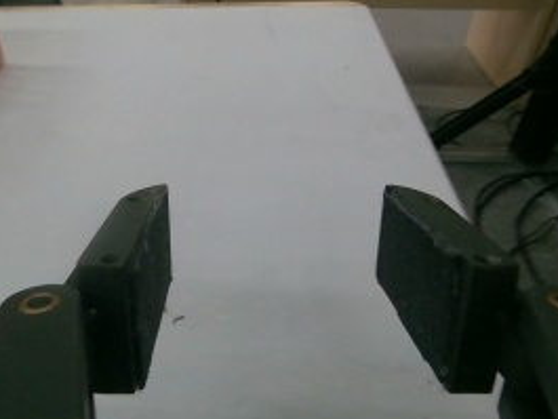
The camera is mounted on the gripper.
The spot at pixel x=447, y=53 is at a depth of 200.9 centimeters.
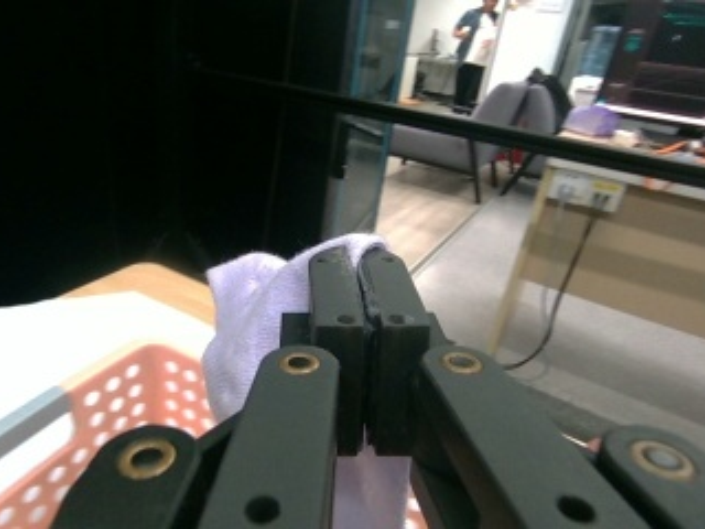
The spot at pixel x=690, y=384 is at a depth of 172.5 centimeters.
